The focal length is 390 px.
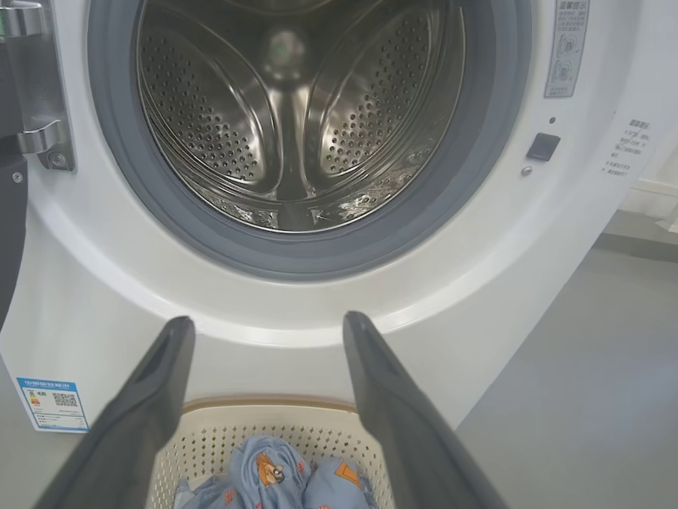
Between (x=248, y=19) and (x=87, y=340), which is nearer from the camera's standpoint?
(x=87, y=340)

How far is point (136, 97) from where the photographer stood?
0.27 m

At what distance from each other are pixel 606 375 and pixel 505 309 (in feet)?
1.94

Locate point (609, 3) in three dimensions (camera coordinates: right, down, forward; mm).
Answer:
(186, -174, 289)

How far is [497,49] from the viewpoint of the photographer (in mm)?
297

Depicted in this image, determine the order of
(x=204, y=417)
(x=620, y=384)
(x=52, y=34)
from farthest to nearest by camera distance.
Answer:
(x=620, y=384), (x=204, y=417), (x=52, y=34)

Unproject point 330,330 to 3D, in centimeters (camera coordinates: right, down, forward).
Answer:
(-0.9, 8.3, 42.6)

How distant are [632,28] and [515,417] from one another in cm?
60.5

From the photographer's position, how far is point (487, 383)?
20.20 inches

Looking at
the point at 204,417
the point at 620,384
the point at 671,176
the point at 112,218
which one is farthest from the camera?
the point at 671,176

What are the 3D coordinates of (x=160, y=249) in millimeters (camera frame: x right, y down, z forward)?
(-163, -4, 337)

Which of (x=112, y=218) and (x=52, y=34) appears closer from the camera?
(x=52, y=34)

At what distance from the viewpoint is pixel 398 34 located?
542 millimetres

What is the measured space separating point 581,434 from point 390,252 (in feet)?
1.88

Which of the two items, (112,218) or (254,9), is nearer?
(112,218)

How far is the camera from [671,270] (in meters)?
1.41

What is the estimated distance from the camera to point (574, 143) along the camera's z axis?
13.75 inches

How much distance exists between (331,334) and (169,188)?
0.745 ft

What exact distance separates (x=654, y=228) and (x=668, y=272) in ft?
0.63

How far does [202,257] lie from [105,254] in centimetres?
8.7

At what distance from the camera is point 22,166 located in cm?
22.7

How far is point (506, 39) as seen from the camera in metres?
0.29

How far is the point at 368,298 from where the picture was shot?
0.42 meters
